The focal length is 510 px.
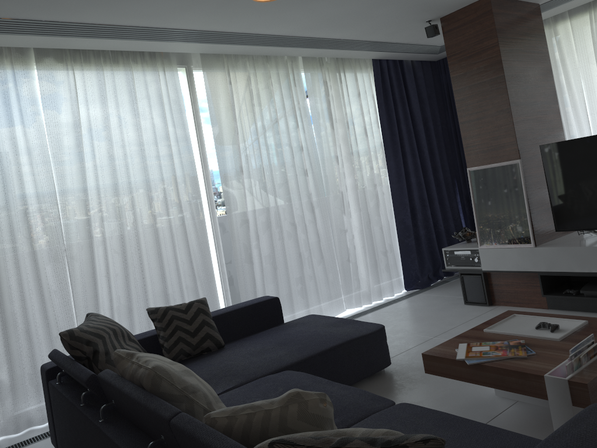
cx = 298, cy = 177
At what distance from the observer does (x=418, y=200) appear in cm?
585

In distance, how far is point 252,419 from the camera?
1.52 m

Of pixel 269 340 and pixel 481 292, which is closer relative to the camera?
pixel 269 340

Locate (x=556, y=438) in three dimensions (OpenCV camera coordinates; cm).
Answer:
(65, 66, 131)

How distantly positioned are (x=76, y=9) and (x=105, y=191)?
138 cm

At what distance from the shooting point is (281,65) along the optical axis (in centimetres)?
494

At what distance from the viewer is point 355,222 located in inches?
207

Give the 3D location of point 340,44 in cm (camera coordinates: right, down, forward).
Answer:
(39, -125, 483)

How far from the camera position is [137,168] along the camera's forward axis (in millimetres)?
4052

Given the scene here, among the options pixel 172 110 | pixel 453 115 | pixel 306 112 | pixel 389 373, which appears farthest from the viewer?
pixel 453 115

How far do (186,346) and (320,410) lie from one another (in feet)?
6.26

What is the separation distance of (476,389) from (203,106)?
3.15 metres

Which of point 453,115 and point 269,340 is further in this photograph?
point 453,115

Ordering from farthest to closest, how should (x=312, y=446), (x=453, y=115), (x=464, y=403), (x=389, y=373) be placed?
(x=453, y=115) > (x=389, y=373) > (x=464, y=403) > (x=312, y=446)

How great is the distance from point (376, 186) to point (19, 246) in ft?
11.0

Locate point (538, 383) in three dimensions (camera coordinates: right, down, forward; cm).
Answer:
(98, 84, 210)

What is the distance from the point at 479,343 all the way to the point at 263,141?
274 cm

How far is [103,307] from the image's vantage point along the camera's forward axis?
378cm

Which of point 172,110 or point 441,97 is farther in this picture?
point 441,97

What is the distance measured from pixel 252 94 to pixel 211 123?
498mm

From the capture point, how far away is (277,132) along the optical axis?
4.76 m

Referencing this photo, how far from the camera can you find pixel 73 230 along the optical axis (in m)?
3.72

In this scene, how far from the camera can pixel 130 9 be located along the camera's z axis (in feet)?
10.6
